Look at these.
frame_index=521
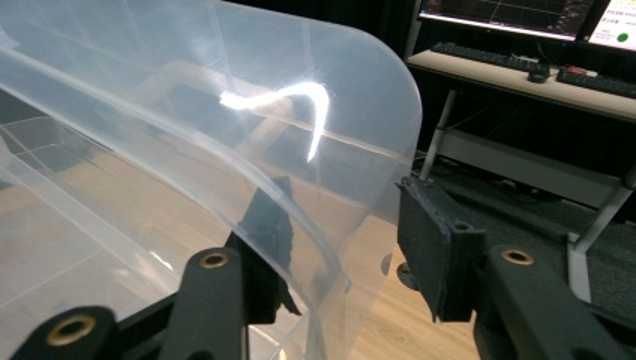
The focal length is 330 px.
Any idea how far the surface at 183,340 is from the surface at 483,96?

approx. 111.8 cm

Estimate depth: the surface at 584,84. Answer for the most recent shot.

approx. 108.3 cm

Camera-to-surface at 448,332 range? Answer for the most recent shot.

approx. 35.9 cm

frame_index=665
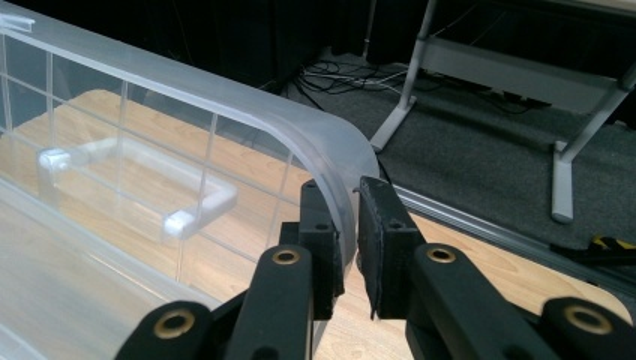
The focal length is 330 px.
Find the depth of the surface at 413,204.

approx. 126.6 cm

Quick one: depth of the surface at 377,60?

approx. 203.3 cm

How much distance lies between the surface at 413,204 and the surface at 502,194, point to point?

approx. 39.5 cm

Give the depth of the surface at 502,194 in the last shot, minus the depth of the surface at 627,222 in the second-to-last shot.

-41.7 cm

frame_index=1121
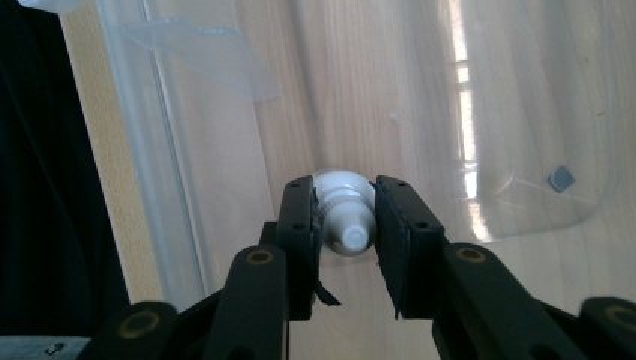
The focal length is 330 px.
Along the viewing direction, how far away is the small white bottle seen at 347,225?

approx. 9.0 cm

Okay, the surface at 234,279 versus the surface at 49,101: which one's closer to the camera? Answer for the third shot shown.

the surface at 234,279

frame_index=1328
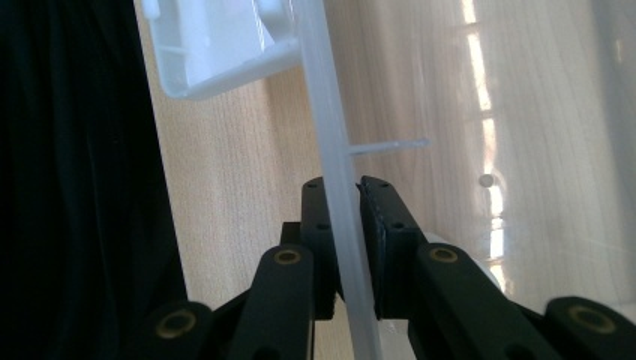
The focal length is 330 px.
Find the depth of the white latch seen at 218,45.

approx. 9.2 cm

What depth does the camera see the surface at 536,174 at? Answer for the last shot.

approx. 15.9 cm

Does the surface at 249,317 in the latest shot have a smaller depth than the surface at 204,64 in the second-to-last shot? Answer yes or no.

yes

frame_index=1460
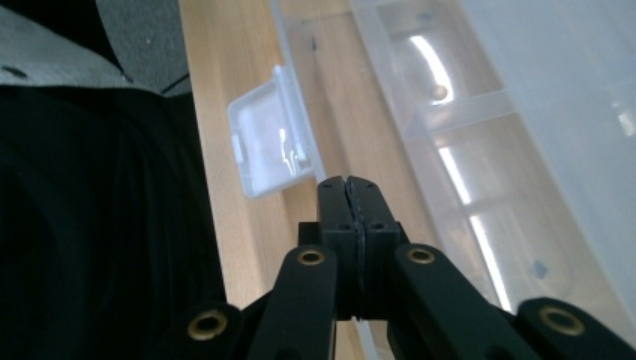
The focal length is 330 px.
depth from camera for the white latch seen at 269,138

approx. 20.8 cm

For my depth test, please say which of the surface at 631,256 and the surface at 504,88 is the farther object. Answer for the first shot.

the surface at 631,256

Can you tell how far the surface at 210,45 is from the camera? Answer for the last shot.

approx. 31.7 cm

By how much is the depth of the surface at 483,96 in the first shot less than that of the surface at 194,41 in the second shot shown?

40.1 cm

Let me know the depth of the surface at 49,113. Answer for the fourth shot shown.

approx. 16.5 cm

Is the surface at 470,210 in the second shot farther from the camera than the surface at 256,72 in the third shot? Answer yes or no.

yes

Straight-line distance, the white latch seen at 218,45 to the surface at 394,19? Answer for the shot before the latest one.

approx. 10.2 cm

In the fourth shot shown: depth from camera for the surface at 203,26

approx. 9.6 cm

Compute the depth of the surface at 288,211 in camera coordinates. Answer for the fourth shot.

approx. 16.4 cm

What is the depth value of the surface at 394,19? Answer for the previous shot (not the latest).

approx. 15.8 cm

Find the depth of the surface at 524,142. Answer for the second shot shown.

approx. 156.0 cm

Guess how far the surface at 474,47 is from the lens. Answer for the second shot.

approx. 142.2 cm

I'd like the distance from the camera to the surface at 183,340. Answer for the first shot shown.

approx. 4.7 cm

